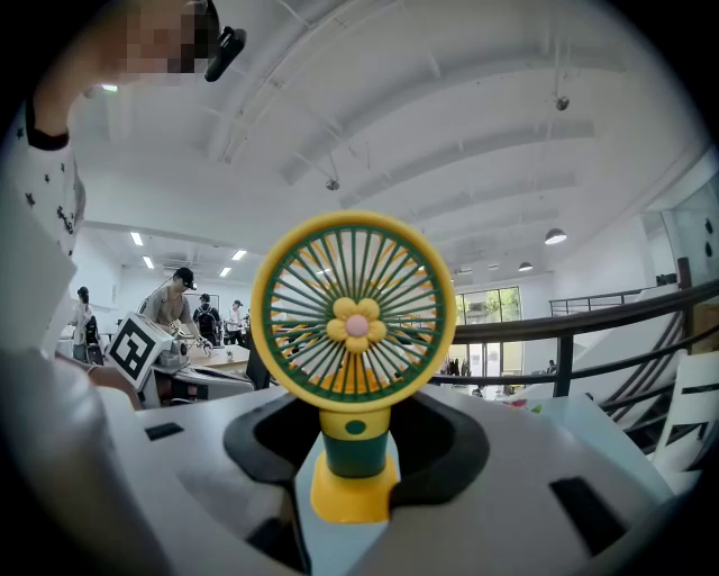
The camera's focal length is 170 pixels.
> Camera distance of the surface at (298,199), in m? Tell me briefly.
Along the camera's viewing axis, the surface at (298,199) is 2.784 m out.
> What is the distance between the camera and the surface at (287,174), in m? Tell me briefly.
From the lens, the surface at (287,174) is about 2.463 m away.
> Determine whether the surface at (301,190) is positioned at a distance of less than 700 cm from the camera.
yes
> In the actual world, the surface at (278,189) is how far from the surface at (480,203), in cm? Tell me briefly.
Measured point to point, the surface at (278,189) and the surface at (480,203) are 417.7 cm apart.
